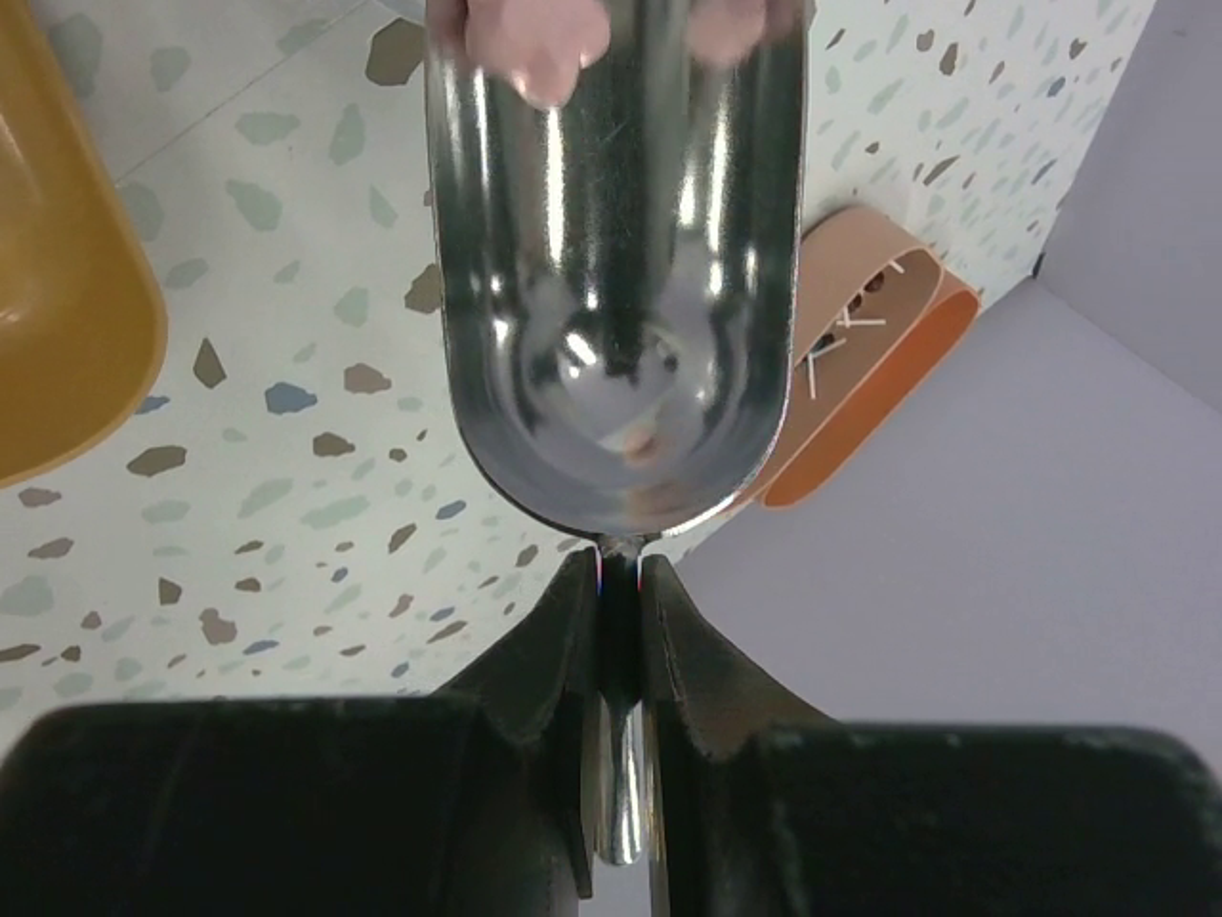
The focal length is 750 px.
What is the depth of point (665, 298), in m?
0.133
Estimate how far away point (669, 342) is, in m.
0.135
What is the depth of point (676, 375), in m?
0.136
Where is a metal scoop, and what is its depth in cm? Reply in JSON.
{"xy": [617, 228], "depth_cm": 12.9}
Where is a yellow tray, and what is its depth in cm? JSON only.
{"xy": [83, 310], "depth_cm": 16.5}
